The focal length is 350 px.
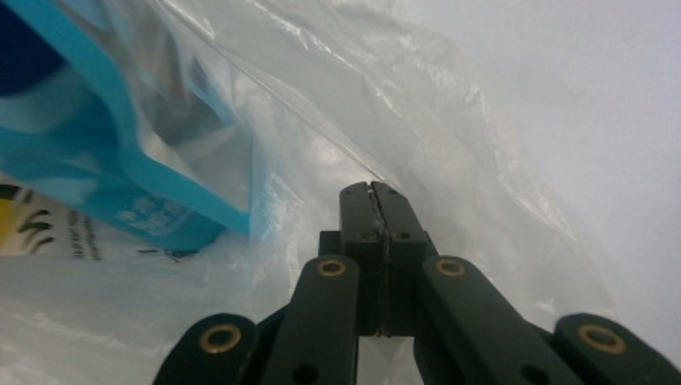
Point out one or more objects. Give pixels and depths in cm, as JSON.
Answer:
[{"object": "pouch", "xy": [121, 145], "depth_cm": 7.5}]

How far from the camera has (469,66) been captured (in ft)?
0.458

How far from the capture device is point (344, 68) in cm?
16.0

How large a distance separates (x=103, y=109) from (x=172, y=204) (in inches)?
1.83

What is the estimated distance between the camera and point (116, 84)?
0.215 ft

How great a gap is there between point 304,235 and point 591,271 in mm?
82

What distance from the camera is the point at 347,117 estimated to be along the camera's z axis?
5.61 inches

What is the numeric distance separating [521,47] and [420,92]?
0.160 feet

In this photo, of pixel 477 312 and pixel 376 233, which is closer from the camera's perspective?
pixel 477 312

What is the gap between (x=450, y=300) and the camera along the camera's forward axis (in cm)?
6.2

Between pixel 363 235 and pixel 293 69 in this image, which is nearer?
pixel 363 235

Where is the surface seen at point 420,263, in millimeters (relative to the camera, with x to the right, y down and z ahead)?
(18, 16, 79)

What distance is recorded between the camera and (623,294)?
9.2cm

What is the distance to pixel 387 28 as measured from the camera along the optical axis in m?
0.167

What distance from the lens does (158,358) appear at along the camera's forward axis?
0.112 metres

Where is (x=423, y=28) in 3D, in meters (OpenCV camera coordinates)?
(0.039, -0.076, 0.162)

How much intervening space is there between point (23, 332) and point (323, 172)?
127mm

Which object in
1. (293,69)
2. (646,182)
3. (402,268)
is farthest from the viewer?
(293,69)
